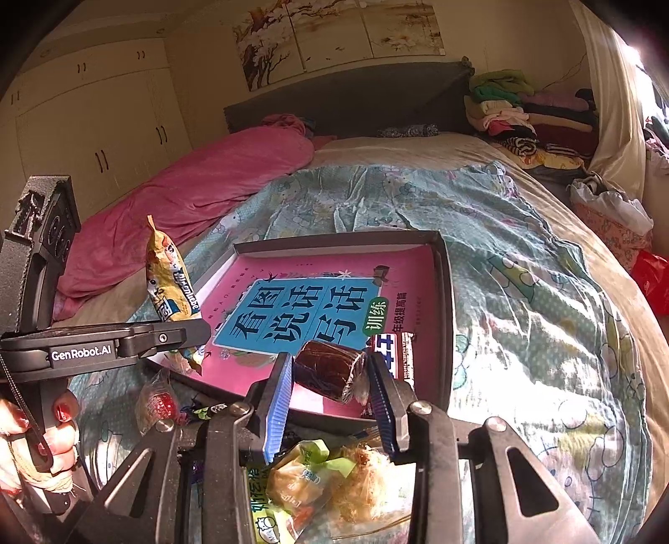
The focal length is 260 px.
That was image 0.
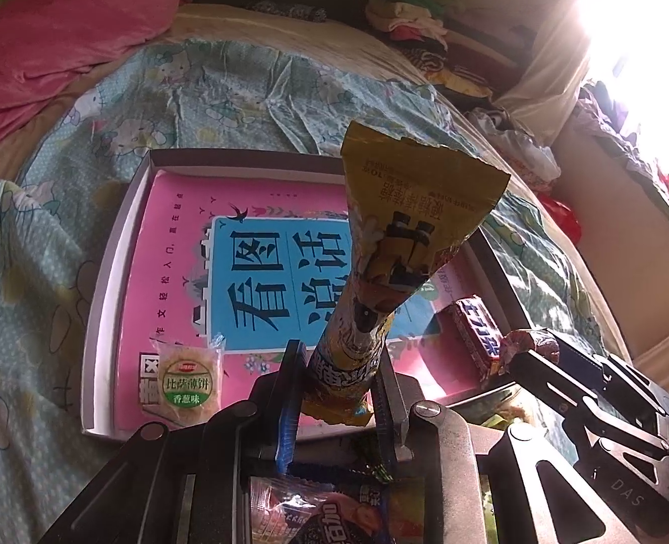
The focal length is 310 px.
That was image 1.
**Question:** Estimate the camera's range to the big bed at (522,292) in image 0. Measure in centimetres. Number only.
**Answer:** 20.6

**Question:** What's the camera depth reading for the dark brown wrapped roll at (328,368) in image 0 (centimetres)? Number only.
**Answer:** 10.9

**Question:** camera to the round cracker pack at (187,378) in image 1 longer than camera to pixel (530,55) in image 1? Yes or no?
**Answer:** No.

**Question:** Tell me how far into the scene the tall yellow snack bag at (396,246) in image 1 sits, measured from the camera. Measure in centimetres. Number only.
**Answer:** 7.1

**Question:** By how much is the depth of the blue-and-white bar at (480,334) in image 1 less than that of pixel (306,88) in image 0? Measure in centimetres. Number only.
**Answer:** 141.0

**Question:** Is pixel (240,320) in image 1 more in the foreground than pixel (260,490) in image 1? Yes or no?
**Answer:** No.

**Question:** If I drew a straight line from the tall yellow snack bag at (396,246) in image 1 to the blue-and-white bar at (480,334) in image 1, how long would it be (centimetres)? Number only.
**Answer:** 17.6

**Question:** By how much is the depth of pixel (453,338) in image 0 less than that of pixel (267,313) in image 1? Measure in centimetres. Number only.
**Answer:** 3.7

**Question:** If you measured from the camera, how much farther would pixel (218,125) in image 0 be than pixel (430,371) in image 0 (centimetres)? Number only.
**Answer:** 190.5

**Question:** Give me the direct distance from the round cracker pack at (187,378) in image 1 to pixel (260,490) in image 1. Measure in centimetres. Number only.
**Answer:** 6.4

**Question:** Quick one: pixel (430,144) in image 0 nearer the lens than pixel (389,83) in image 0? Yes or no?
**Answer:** Yes.

